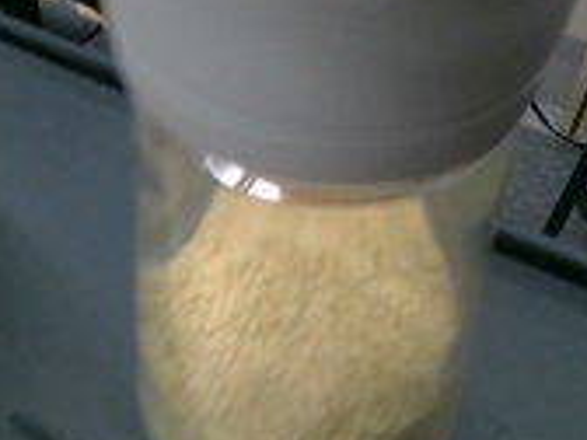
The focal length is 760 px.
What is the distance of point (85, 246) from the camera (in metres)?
0.20

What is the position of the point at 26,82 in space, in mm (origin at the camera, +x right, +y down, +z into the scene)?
(-92, -47, 251)

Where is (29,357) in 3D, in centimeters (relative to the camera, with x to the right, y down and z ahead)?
(-6.4, 3.3, 18.2)

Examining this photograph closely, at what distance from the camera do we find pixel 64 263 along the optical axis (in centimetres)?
20.1

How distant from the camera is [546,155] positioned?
164.8cm

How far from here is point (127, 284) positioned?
7.83 inches

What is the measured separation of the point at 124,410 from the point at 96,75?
12.2 centimetres

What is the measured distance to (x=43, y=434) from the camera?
16.9 cm

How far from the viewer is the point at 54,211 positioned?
21.2 cm

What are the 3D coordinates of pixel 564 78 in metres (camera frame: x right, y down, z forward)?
(0.606, -0.322, 1.750)

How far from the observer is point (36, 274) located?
0.650 feet

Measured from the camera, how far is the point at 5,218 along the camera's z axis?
21.0 centimetres

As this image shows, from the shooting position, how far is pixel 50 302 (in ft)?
0.63
